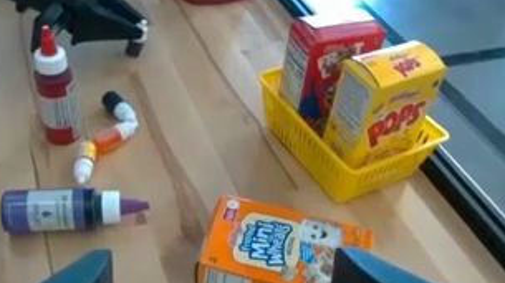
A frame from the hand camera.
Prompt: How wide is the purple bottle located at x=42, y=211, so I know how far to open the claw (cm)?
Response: Around 3.2 centimeters.

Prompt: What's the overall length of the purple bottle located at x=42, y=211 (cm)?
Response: Around 11.8 centimeters.

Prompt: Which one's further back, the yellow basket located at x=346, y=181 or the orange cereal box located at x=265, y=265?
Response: The yellow basket.

